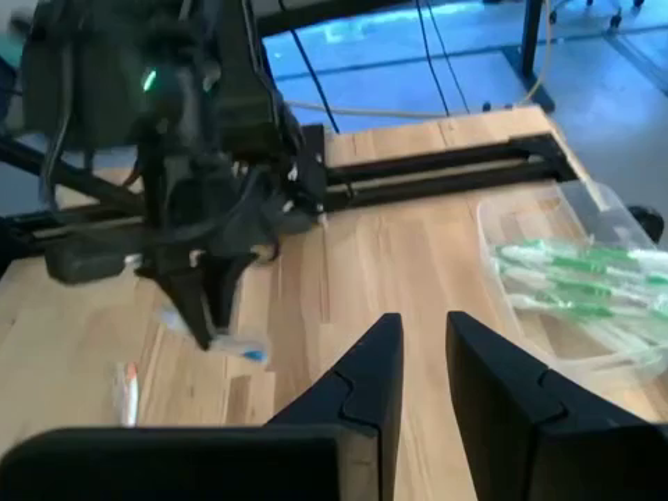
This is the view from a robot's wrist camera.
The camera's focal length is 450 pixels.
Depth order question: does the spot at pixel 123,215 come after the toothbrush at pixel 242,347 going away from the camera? yes
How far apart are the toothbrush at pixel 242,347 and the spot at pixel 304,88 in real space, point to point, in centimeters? It comes to 261.8 cm.
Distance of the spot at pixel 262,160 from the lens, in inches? 21.1 in.
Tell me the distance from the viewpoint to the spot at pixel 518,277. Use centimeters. Looks like 43.3 cm.
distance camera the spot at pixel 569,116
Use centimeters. Estimated at 214.7 cm.
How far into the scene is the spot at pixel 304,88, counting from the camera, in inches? Roughly 112.0 in.
